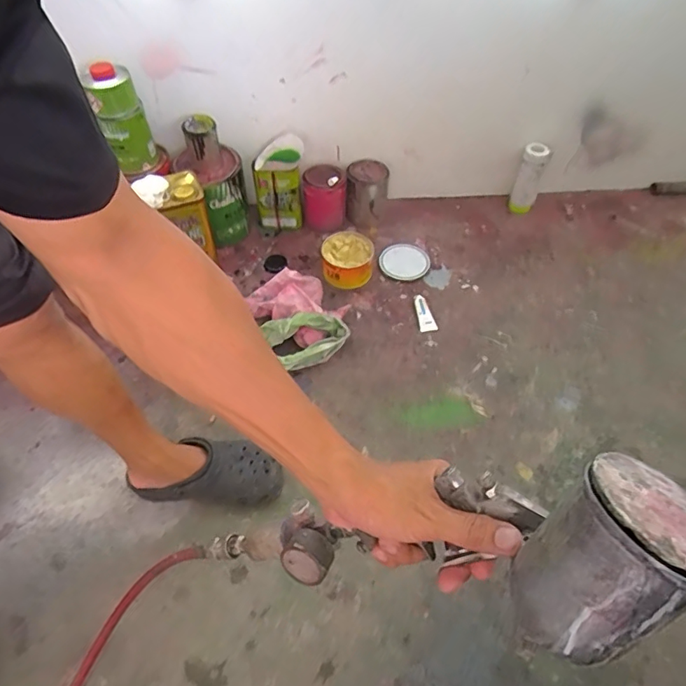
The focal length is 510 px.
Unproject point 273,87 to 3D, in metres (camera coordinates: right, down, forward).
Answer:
(-0.170, -0.629, 1.255)

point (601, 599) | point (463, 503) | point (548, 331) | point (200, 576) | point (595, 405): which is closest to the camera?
point (601, 599)

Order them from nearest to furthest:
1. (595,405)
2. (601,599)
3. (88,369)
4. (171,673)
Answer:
1. (601,599)
2. (88,369)
3. (171,673)
4. (595,405)

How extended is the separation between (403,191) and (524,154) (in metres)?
0.35

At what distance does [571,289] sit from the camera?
49.19 inches

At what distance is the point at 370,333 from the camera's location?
1174 mm

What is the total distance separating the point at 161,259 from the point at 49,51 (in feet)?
0.41

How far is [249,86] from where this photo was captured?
125.0cm

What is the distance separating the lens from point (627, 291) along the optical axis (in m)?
1.22

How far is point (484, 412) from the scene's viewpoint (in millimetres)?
1040

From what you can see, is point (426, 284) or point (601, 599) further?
point (426, 284)

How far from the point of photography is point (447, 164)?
1556 mm

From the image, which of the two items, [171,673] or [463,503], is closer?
[463,503]

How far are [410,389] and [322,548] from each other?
26.71 inches

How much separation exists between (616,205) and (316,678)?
147.8 cm

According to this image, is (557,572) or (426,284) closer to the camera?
(557,572)

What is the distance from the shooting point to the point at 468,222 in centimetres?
143.5

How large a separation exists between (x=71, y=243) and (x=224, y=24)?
109.2cm

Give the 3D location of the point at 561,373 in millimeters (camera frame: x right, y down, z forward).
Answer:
(491, 68, 1146)

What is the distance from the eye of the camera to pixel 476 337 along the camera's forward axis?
46.48 inches

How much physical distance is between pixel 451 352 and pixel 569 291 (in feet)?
1.19

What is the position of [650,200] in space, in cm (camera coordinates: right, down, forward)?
(90.8, -42.2, 150.5)

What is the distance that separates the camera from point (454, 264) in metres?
1.34
